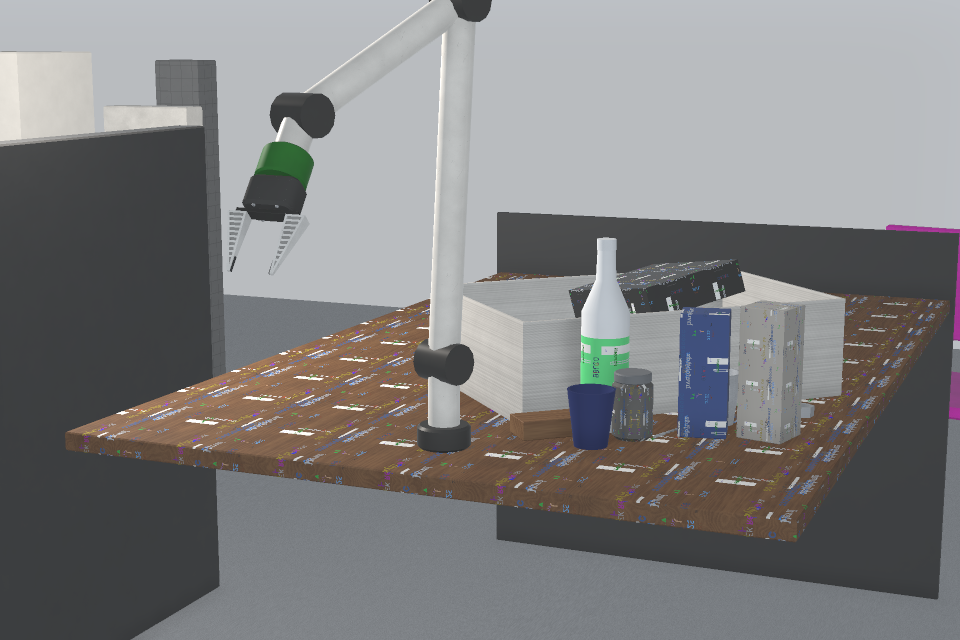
**Let me know the depth of the box at (704, 372). Answer in meters.**
approximately 2.31 m

**Determine the distance from the cup at (591, 414) to the box at (704, 372). Answer in meters.**
approximately 0.20 m

**Depth of point (444, 206) from the viewer in meters?**
approximately 2.21 m

